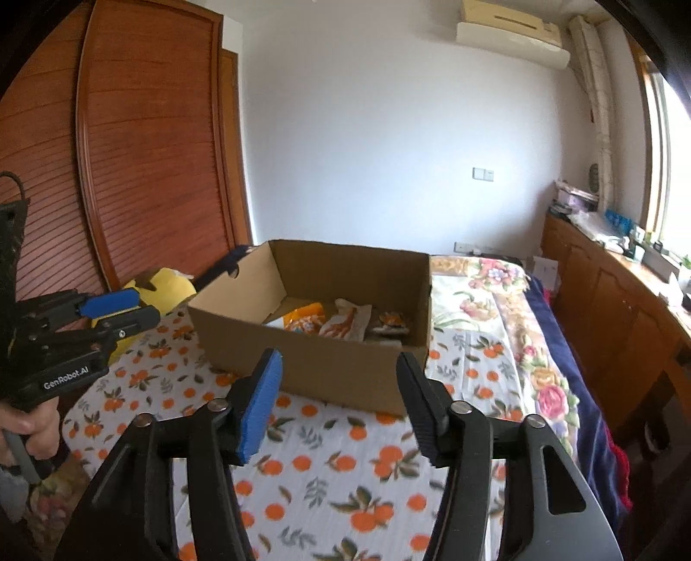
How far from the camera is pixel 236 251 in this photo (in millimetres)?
1251

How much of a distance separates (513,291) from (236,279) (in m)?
1.110

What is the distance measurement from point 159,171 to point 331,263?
809 mm

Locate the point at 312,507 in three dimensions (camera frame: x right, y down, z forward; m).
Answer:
(-0.026, 0.224, 0.199)

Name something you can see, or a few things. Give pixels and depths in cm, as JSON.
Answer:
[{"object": "floral sheet", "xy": [497, 302], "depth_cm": 93.9}, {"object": "open cardboard box", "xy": [320, 367], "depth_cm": 28.2}, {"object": "orange-print cloth", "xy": [337, 475], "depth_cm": 23.3}, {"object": "yellow plush toy", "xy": [166, 287], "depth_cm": 64.3}]

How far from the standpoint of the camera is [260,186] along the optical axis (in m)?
2.156

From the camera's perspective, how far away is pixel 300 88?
164.0cm

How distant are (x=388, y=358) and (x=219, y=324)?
0.661 ft

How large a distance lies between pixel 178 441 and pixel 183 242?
43.03 inches

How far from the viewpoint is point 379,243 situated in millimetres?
2135

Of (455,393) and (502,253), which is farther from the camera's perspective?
(502,253)

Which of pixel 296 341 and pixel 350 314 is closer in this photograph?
pixel 296 341

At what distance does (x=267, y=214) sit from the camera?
2.277 m

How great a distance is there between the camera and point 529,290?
0.987 metres

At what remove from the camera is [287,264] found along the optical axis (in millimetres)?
507

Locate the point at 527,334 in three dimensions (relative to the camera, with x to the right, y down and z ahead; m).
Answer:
(0.647, 0.167, 0.738)

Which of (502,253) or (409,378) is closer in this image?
(409,378)

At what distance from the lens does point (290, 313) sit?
43.6 centimetres
